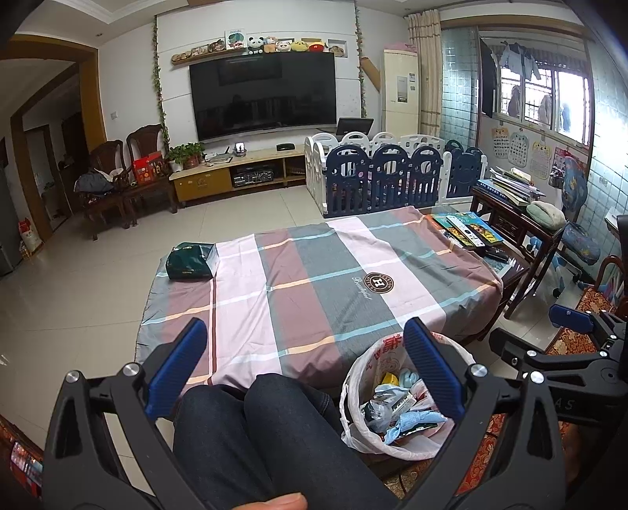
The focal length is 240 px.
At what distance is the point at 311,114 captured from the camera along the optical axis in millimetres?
2558

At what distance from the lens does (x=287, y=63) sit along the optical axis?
6.962ft

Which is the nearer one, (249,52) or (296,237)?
(296,237)

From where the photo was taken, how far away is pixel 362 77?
7.901 feet

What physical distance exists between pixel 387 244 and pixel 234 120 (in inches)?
96.64

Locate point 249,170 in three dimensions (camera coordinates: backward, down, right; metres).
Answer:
(-2.419, -0.874, -0.575)

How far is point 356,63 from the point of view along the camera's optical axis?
7.488ft

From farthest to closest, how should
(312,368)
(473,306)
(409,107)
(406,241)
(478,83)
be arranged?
1. (409,107)
2. (478,83)
3. (406,241)
4. (473,306)
5. (312,368)

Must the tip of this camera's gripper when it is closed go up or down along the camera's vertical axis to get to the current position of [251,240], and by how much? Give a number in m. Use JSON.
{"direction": "up", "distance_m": 0.076}

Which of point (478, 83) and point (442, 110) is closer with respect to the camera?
point (478, 83)

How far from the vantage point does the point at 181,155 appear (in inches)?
85.11

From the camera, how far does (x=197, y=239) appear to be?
187.1cm

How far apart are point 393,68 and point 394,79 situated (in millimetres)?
140

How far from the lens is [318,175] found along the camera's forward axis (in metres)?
1.951

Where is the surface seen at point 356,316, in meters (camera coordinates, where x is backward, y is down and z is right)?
(-0.536, 0.149, 0.120)

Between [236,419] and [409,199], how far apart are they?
2142 mm

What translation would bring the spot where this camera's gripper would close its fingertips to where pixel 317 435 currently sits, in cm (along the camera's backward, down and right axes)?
(-14.2, 22.8, 2.0)

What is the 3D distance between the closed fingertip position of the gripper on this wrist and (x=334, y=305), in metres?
0.457

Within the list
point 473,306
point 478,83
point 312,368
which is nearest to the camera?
point 312,368

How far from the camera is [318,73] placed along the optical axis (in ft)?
7.439

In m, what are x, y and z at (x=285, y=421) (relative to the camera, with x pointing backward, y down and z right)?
(-0.288, 0.246, -0.026)

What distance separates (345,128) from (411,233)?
2.323 meters

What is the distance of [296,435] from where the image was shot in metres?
0.268

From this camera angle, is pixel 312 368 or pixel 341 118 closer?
pixel 312 368

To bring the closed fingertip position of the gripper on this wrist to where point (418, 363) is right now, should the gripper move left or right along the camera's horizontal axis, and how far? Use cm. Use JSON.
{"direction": "right", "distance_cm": 5.5}

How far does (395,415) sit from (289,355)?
0.268 metres

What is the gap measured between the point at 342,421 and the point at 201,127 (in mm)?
2908
